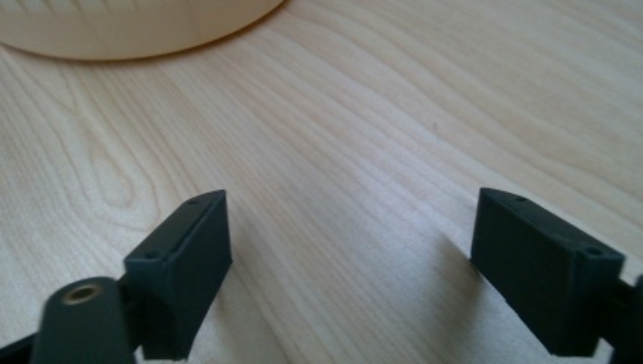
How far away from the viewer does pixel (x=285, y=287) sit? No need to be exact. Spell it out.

Ten centimetres.

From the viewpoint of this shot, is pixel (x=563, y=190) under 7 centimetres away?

No.

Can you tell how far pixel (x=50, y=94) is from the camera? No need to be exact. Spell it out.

Fourteen centimetres.

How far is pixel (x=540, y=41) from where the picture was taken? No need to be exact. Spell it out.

Sixteen centimetres.

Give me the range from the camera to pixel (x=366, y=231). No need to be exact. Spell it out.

Eleven centimetres.

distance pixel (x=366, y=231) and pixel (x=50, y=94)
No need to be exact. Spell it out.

Fourteen centimetres.

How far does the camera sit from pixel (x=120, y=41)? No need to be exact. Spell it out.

Fourteen centimetres.

